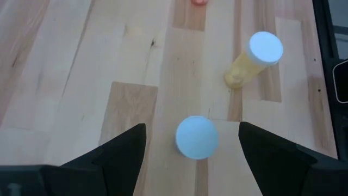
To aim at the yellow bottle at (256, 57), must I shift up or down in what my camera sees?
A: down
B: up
B: up
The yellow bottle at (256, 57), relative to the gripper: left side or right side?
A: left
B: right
B: right
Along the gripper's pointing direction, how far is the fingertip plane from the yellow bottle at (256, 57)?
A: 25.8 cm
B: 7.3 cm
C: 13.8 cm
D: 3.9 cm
D: 3.9 cm
